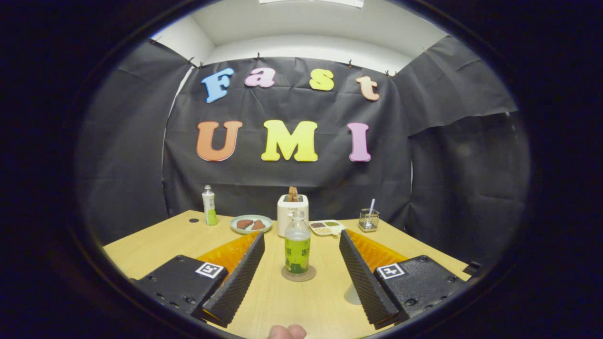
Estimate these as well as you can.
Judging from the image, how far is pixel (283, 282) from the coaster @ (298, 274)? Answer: 4.8 centimeters
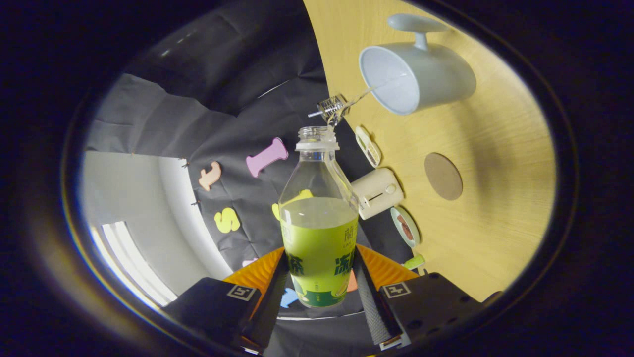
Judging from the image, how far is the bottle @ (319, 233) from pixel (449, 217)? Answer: 37.7 centimeters
